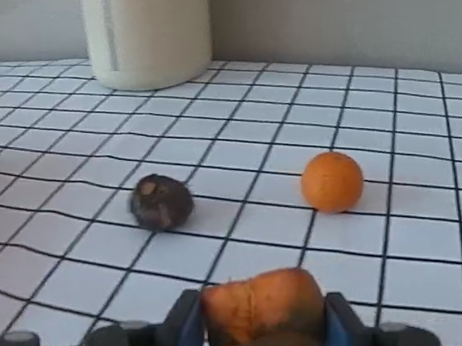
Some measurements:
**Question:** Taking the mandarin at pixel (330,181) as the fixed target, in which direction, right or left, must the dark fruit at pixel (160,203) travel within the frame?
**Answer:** right

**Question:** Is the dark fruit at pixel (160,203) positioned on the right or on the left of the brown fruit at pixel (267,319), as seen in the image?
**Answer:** left

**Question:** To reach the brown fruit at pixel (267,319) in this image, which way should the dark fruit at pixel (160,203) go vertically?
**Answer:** down

